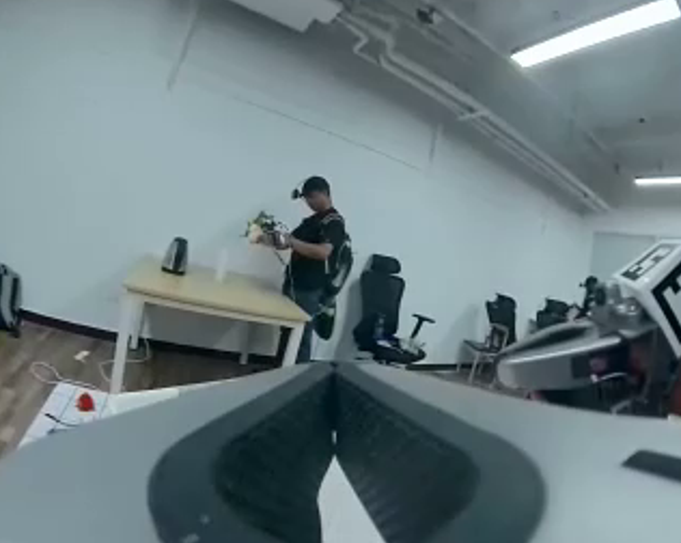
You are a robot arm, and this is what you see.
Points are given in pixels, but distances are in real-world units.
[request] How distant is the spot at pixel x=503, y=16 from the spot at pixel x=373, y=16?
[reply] It comes to 1.40 m.
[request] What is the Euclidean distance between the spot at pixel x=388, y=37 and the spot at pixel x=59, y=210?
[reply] Approximately 2.88 m.
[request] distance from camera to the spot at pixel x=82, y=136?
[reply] Looks like 1.84 m.
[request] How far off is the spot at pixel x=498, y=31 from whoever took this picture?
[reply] I'd say 2.57 m.
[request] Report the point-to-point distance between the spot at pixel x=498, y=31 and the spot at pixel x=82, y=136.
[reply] I get 3.92 m.
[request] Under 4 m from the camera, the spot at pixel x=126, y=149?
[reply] Yep
